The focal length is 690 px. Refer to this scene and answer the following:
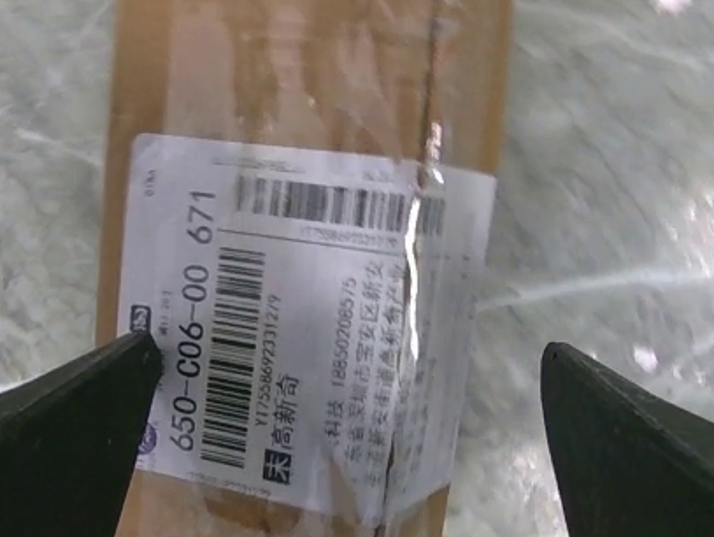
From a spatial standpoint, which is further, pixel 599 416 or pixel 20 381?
pixel 20 381

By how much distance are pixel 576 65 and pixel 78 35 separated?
6.22 inches

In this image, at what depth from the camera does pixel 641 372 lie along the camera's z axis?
207mm

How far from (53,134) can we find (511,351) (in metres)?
0.165

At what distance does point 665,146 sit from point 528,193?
4.2 cm

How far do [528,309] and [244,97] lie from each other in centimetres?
11.2

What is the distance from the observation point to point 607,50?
20.0 centimetres

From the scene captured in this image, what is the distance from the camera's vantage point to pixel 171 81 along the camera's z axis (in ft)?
0.488

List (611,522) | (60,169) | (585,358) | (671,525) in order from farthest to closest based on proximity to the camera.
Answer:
1. (60,169)
2. (585,358)
3. (611,522)
4. (671,525)

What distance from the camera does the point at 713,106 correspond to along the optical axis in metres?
0.197

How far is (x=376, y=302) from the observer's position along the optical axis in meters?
0.138

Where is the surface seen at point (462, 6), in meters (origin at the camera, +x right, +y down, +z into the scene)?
(0.022, -0.054, 0.141)

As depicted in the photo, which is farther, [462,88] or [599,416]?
[462,88]

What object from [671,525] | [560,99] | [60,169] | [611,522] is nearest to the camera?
[671,525]

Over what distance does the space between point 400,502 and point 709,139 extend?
0.455ft

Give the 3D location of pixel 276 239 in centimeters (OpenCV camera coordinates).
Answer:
(-1.7, -0.6, 14.4)

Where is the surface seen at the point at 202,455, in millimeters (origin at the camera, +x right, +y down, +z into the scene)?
(-33, 41, 149)

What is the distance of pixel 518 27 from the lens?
203 mm

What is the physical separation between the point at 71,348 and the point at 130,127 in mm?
113

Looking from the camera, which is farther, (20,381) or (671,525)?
(20,381)

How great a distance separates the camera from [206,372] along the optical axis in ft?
0.482

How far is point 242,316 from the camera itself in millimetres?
144

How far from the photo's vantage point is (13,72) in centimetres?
22.9
